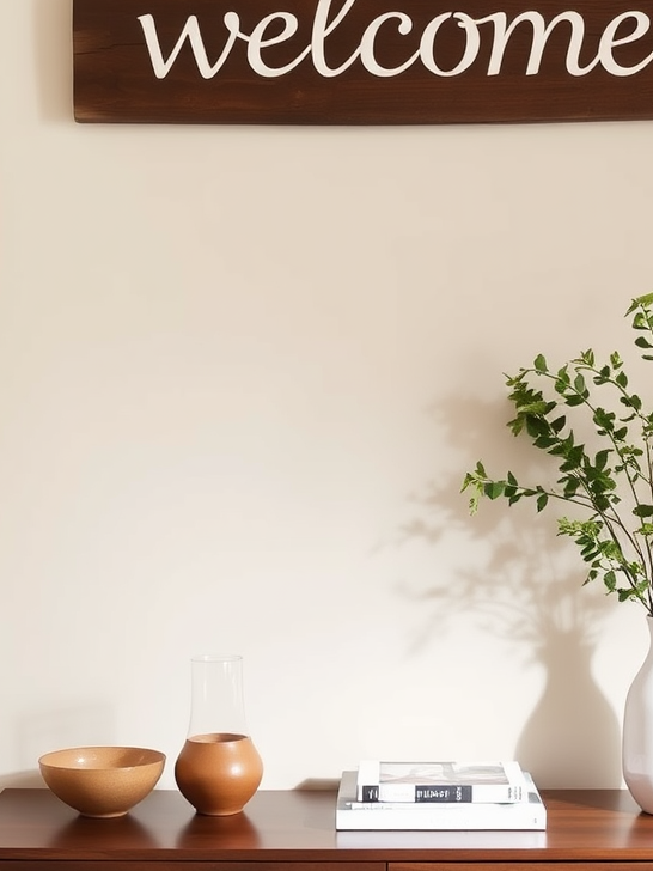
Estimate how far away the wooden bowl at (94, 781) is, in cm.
252.3
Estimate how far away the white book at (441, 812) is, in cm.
248.2
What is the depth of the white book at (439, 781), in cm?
249.8
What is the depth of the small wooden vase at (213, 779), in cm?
255.5
